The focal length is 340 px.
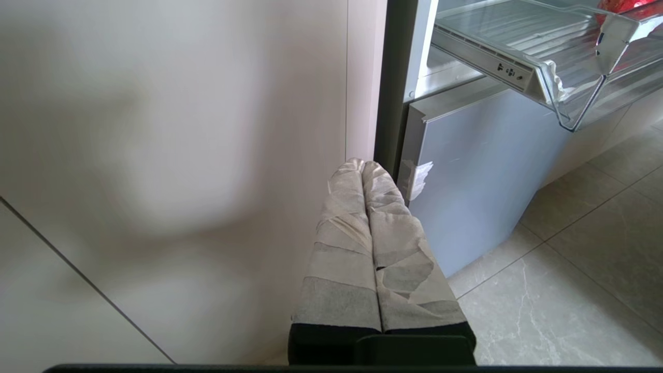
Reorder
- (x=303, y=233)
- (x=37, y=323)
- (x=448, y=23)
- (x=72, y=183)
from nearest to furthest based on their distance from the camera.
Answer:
1. (x=72, y=183)
2. (x=37, y=323)
3. (x=448, y=23)
4. (x=303, y=233)

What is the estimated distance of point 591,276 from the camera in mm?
1207

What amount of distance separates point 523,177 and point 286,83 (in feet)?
2.580

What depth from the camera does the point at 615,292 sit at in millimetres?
1166

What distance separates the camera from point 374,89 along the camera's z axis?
546 millimetres

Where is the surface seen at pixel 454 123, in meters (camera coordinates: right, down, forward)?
(0.212, -0.118, 0.580)

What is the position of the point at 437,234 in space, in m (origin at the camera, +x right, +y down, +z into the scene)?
(0.272, 0.111, 0.864)

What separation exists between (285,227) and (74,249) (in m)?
0.317

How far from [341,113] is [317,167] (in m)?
0.101

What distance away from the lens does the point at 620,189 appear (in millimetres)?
1478

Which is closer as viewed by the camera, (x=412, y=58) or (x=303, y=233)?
(x=412, y=58)

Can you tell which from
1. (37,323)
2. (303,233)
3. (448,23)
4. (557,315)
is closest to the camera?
(37,323)

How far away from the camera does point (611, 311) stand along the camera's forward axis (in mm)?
1124

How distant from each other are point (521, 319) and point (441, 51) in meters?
0.972

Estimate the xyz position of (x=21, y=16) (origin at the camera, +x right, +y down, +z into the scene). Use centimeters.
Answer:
(-25.0, -14.1, 27.0)

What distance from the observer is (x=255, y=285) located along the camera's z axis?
695 millimetres

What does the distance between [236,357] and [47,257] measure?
1.892 feet

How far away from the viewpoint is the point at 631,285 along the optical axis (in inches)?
46.56

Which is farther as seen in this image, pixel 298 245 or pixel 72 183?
pixel 298 245

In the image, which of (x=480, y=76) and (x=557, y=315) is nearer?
(x=480, y=76)

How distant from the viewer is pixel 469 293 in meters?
1.172

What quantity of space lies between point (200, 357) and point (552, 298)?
3.717ft

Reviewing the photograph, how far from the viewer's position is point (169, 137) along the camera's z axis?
39.6cm
